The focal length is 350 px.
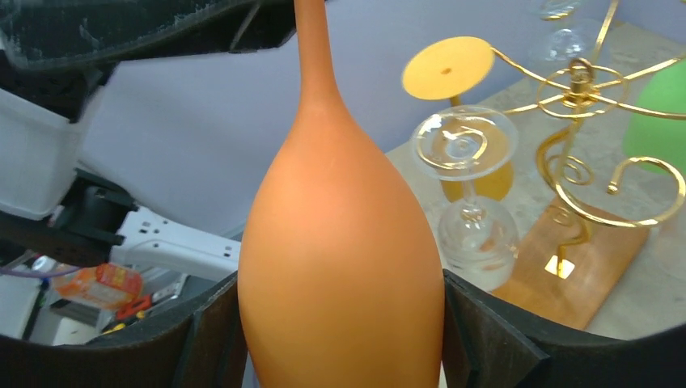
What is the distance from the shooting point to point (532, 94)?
0.686 metres

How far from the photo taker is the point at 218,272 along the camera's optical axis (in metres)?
0.466

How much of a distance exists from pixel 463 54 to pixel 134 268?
2.971ft

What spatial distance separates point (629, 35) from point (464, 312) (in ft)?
2.728

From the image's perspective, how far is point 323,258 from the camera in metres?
0.091

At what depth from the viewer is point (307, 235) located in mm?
92

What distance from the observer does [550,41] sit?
328 millimetres

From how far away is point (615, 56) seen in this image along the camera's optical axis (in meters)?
0.656

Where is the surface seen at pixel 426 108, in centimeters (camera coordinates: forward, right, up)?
(74.9, 16.6, 19.0)

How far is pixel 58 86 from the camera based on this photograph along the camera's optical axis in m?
0.238

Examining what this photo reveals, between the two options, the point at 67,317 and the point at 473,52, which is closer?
the point at 473,52

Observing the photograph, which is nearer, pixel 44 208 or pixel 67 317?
pixel 44 208

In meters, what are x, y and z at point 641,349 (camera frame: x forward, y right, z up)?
(0.048, 0.040, -0.021)

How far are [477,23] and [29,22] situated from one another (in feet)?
2.251

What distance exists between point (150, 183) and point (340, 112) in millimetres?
719

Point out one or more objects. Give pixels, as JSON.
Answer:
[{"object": "yellow wine glass", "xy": [447, 69]}]

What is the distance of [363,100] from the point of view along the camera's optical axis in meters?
0.699

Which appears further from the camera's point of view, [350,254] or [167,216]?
[167,216]
